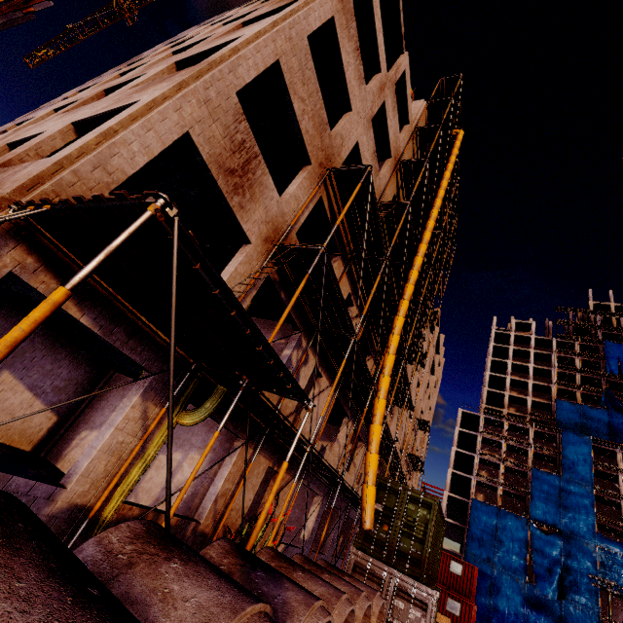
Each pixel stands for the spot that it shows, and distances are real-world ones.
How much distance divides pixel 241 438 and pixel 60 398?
8129mm

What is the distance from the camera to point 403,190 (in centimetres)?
1912

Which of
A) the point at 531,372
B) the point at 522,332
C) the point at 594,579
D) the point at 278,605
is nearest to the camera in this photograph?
the point at 278,605

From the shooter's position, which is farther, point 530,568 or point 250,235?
point 530,568

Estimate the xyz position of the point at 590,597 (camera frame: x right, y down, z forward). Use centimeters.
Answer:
(3741, 3832, 4178)

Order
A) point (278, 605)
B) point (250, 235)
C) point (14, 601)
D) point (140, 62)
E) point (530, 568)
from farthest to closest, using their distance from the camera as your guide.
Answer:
1. point (530, 568)
2. point (140, 62)
3. point (250, 235)
4. point (278, 605)
5. point (14, 601)

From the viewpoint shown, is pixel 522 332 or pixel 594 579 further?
pixel 522 332

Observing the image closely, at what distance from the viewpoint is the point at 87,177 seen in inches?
191

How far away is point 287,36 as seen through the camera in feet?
27.6

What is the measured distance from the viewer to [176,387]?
6.82m

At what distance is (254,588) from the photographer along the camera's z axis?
274 cm

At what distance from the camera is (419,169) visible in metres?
17.7

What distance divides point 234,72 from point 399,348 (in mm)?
14990

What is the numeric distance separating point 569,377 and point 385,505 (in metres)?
75.7

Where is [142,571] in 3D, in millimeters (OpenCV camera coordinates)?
(-1055, 1627, 1946)

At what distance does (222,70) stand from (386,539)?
14932 mm

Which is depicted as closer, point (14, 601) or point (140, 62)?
point (14, 601)

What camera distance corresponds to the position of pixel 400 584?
848 centimetres

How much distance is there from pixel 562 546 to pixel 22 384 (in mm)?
65943

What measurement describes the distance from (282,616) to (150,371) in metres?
4.91

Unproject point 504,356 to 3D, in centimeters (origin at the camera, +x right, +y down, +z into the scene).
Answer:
(4722, 1106, 7612)

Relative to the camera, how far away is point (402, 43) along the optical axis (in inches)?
659

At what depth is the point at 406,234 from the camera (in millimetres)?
16594
